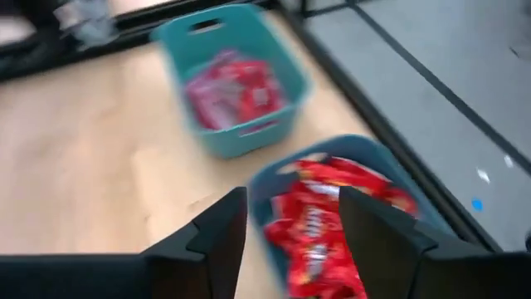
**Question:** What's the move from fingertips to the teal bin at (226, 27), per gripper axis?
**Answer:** The TCP reaches the teal bin at (226, 27) after a tool-frame translation of 0.073 metres left, 0.087 metres up and 0.340 metres forward.

